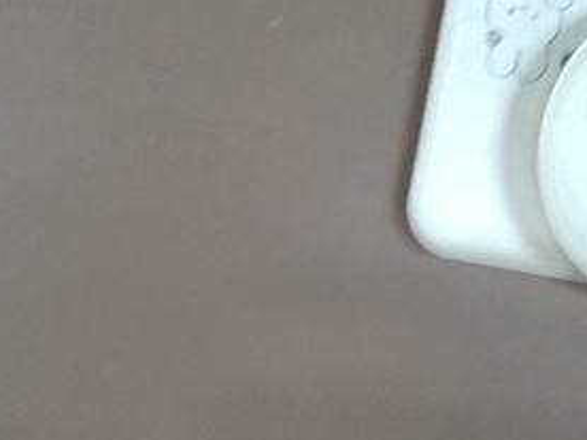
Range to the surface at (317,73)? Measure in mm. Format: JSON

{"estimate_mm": 539}

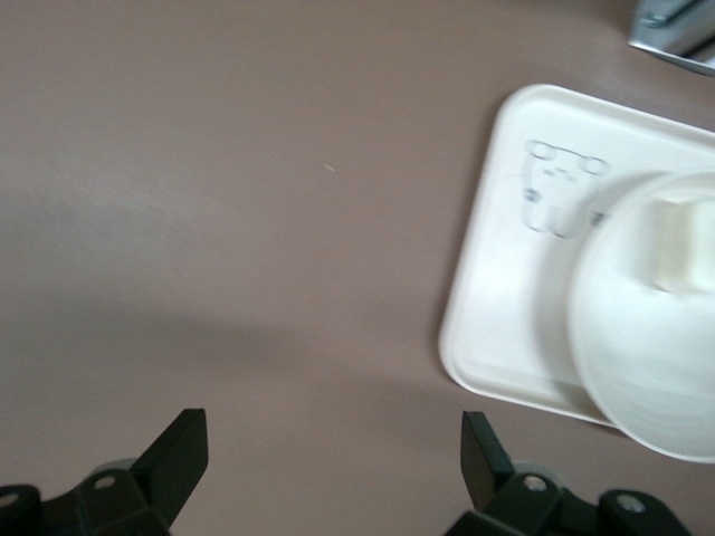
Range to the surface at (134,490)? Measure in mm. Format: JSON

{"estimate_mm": 102}

